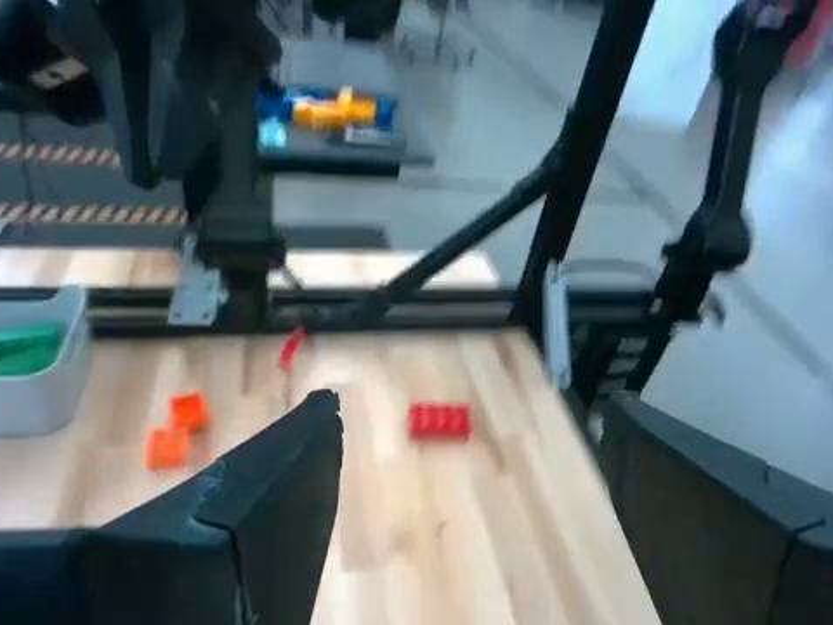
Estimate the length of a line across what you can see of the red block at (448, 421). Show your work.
True size ≈ 6.6 cm
Opposite edges: (408, 421), (471, 421)
Size in the image = 471 − 408 = 63 px
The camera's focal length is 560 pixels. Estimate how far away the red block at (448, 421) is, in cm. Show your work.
Distance from the camera = focal length × true size ÷ size in the image = 560 × 6.6 ÷ 63 = 58.7 cm
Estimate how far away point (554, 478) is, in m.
0.576
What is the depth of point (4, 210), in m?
2.174
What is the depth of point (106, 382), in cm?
58.4
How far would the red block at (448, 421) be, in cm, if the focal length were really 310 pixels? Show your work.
Distance from the camera = focal length × true size ÷ size in the image = 310 × 6.6 ÷ 63 = 32.5 cm
